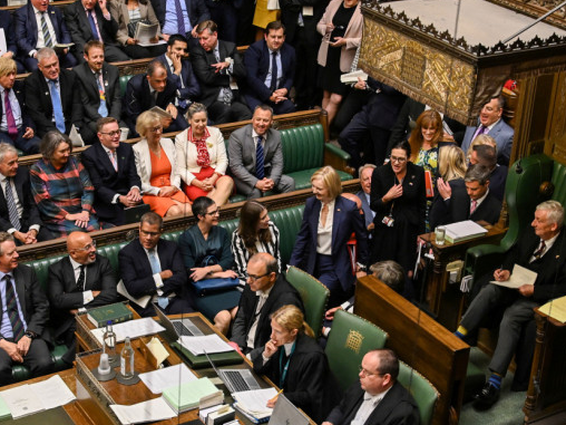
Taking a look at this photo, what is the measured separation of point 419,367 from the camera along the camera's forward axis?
5142 mm

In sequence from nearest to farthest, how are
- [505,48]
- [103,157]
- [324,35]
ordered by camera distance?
[505,48], [103,157], [324,35]

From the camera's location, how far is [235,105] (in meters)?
8.45

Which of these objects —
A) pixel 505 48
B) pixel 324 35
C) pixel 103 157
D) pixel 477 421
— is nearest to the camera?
pixel 505 48

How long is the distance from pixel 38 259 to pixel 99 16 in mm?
3412

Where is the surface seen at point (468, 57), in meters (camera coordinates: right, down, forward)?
(0.69, -0.58, 3.77)

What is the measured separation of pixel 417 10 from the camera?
4.30m

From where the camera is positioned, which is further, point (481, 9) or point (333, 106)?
point (333, 106)

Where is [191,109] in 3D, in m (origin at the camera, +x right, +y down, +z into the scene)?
(-0.66, -0.74, 7.25)

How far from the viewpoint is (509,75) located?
3903 mm

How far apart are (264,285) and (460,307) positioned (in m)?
1.40

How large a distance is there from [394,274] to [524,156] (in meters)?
1.24

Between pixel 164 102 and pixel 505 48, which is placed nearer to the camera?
pixel 505 48

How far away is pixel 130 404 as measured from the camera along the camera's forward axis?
4.70 metres

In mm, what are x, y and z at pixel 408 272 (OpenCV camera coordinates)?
(789, 378, 6393)

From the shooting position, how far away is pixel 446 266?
6.15 metres

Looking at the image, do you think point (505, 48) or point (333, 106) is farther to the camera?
point (333, 106)

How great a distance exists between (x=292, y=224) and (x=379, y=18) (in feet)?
9.08

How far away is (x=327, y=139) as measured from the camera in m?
8.25

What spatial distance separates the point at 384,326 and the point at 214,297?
128 centimetres

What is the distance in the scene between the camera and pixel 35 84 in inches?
300

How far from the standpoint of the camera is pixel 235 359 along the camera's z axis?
5288 millimetres

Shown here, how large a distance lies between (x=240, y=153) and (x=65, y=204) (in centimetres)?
140
